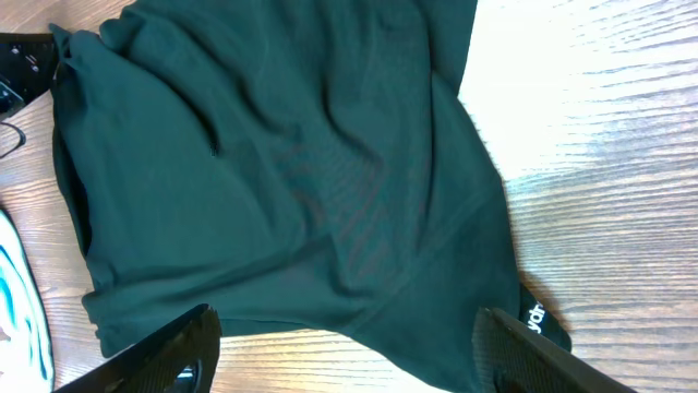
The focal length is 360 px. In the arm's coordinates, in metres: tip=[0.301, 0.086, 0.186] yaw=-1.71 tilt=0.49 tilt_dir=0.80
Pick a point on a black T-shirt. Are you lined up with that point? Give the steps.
Black T-shirt: at (283, 164)
Spot straight below the gripper: (446, 209)
Error right in the image ≈ -0.146 m
Error up in the image ≈ 0.029 m
Image right, in the arm's axes = (cos(yaw), sin(yaw)) = (cos(-1.71), sin(-1.71)) = (-0.139, -0.990)
Image up, in the arm's axes = (-sin(yaw), cos(yaw)) = (0.990, -0.139)
Move = error right × image right + error up × image up = -0.146 × (-0.139, -0.990) + 0.029 × (0.990, -0.139) = (0.049, 0.141) m
New position = tip + move = (0.301, 0.086) + (0.049, 0.141) = (0.350, 0.227) m
Length of the move = √(0.049² + 0.141²) = 0.149 m
Lined up (within 0.02 m)? 0.149 ≥ 0.02, so no
